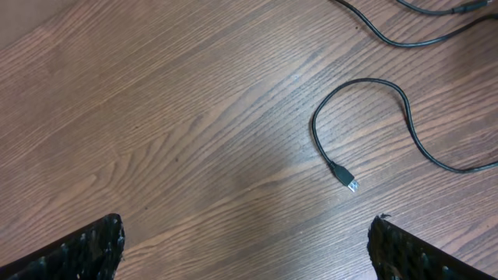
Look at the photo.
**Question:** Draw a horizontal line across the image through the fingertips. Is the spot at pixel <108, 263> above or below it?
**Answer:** below

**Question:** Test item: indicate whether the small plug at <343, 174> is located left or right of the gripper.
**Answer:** right

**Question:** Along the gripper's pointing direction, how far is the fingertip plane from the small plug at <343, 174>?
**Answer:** 20.2cm

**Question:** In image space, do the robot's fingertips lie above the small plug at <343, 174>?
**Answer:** no

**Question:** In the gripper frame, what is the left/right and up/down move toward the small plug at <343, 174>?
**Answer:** 12.1cm right; 11.0cm down

